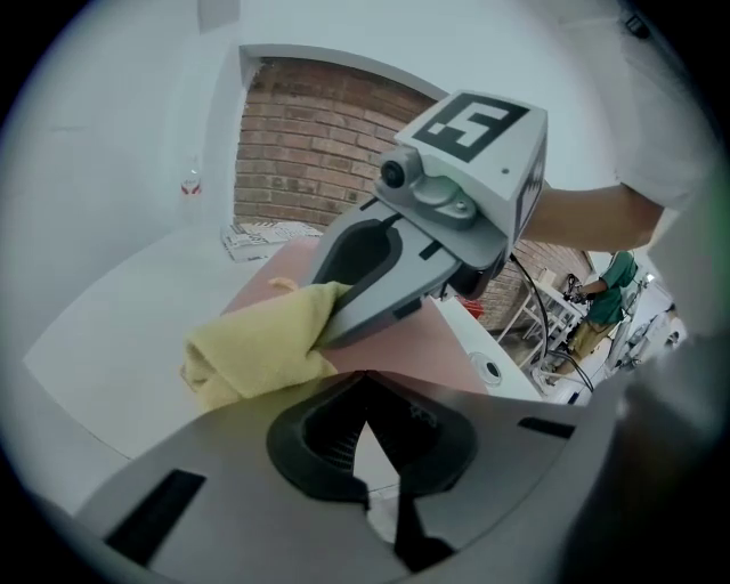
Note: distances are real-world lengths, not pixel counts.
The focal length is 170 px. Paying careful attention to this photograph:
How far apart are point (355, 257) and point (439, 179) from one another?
0.285 feet

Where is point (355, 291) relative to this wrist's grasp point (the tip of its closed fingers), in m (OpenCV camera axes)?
(-0.013, -0.053, 0.006)

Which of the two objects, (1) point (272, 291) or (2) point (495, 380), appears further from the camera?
(2) point (495, 380)

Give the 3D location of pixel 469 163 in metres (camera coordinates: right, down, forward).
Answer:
(0.063, -0.074, 0.078)

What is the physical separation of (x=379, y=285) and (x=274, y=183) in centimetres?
74.0

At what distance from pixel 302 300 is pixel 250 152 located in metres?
0.791

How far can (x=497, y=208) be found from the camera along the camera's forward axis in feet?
0.252

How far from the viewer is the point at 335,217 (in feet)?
2.358

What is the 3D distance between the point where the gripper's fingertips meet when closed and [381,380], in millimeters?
34

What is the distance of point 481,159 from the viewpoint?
7.2cm

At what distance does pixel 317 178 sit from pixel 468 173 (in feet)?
2.318

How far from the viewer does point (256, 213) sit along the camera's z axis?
0.631 metres

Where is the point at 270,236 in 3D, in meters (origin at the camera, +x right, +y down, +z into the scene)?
(-0.214, -0.126, 0.365)

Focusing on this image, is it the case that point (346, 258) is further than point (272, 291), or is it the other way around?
point (272, 291)

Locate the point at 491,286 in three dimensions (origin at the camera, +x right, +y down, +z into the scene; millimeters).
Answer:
(1014, -28, 1170)

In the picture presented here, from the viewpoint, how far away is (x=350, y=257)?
13.9cm

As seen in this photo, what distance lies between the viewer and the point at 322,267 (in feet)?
0.429

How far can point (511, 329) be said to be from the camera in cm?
163.0

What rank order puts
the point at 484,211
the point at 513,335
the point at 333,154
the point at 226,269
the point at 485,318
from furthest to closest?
the point at 513,335 > the point at 485,318 > the point at 333,154 > the point at 226,269 > the point at 484,211

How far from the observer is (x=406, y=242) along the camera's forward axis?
0.376ft

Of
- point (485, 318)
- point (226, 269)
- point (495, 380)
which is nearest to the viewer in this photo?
point (495, 380)

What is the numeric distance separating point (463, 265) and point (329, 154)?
0.732m

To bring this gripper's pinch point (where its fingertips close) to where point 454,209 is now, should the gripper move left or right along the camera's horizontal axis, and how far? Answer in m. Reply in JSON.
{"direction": "right", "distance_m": 0.053}

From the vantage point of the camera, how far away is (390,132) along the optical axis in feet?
1.842

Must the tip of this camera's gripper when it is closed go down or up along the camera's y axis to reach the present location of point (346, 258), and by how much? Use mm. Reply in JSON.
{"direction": "up", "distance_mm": 80}

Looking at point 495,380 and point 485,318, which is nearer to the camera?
point 495,380

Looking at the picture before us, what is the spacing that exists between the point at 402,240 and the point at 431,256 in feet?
0.077
